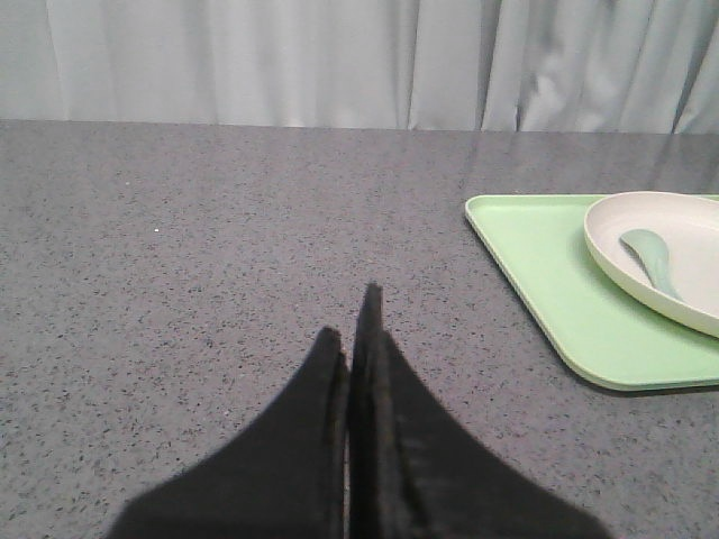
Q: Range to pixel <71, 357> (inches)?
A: 13.7in, roughly.
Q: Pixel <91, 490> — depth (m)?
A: The camera is 0.271m from pixel <91, 490>.
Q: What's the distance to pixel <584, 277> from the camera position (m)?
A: Pixel <584, 277> sits about 0.466m away.
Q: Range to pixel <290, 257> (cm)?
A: 46.3cm.
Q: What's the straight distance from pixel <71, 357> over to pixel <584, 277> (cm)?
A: About 39.0cm, straight-line.
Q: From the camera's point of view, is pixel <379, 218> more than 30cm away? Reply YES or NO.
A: YES
